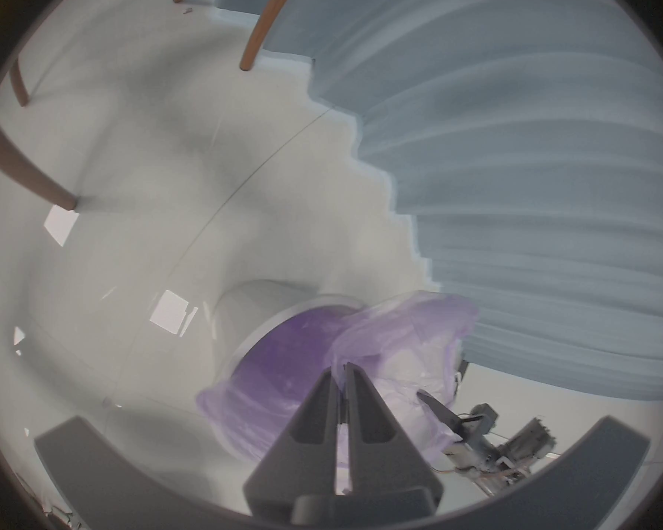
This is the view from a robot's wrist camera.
Is it more than 300 cm from the camera to point (461, 399)? (yes/no)
no
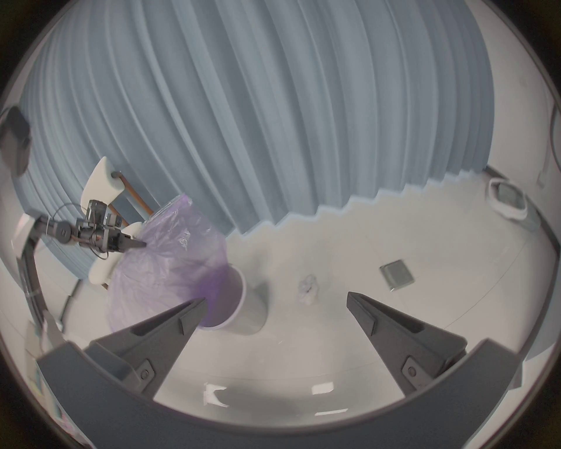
Is it more than 120 cm from the camera to point (251, 179)? (yes/no)
no
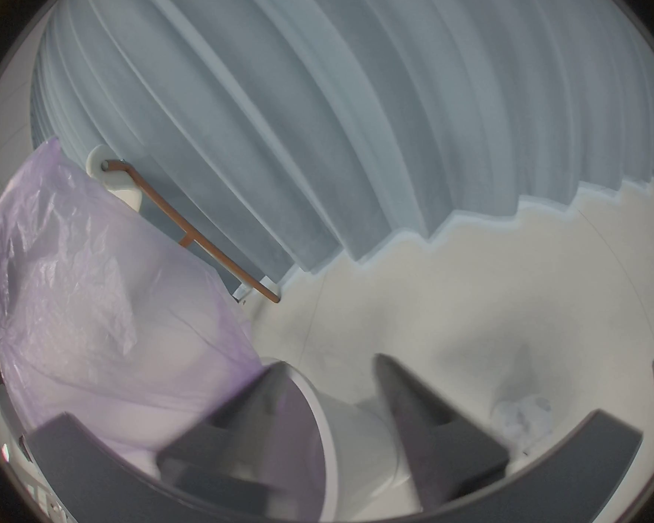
Is it more than 30 cm from the camera to point (283, 217)? (yes/no)
yes
